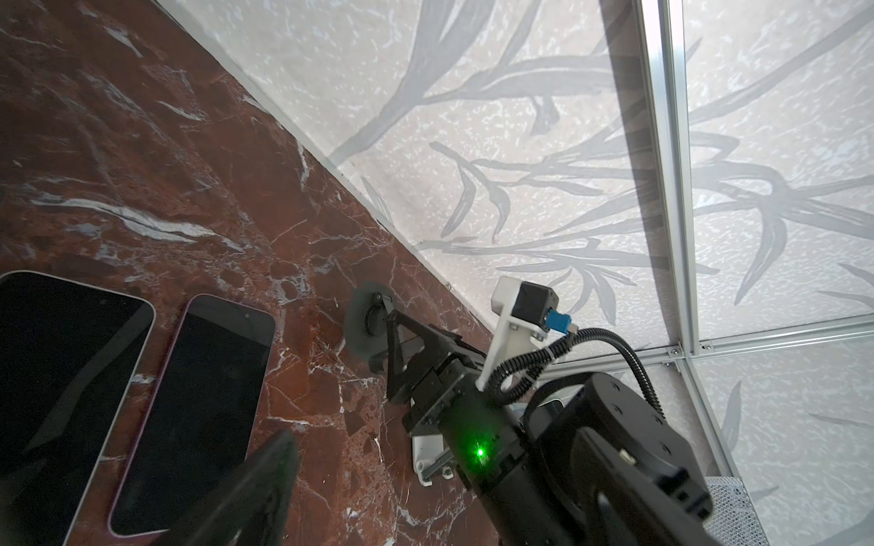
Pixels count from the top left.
Is the phone located at <192, 440> left or right of the robot hand?
[A] left
[B] right
A
how far do I still have to push forward to be even with the phone located at <192, 440>
[A] 19 cm
[B] 13 cm
[C] 9 cm
C
